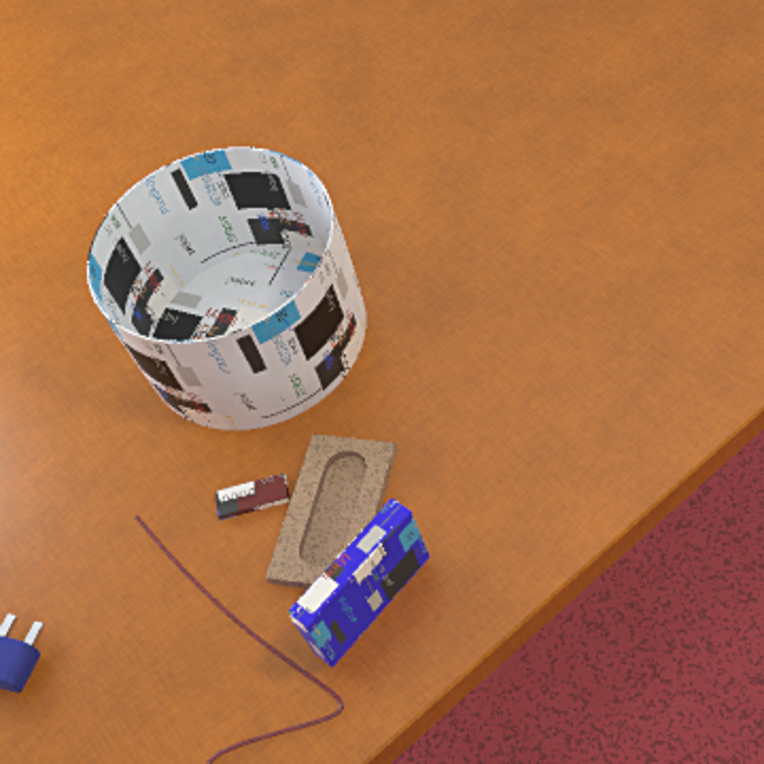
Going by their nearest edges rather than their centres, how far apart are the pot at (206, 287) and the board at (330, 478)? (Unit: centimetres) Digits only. 2.8
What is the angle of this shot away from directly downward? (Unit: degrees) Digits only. 37
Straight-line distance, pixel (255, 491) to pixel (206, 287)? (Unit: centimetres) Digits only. 20.5
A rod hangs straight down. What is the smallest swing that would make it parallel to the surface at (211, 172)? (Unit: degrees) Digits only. 0
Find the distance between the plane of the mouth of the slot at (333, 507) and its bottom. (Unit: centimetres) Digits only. 0.8
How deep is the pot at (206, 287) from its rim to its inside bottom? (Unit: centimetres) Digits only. 11.2
